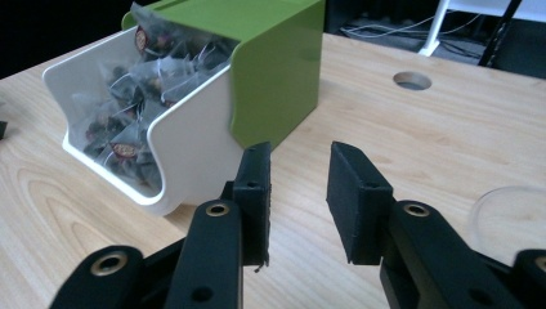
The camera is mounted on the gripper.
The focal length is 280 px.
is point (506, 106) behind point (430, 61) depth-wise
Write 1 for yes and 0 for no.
0

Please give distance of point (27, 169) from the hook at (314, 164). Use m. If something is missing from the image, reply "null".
null

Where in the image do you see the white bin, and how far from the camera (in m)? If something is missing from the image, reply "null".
(187, 148), 0.195 metres

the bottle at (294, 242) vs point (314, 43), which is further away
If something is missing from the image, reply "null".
null

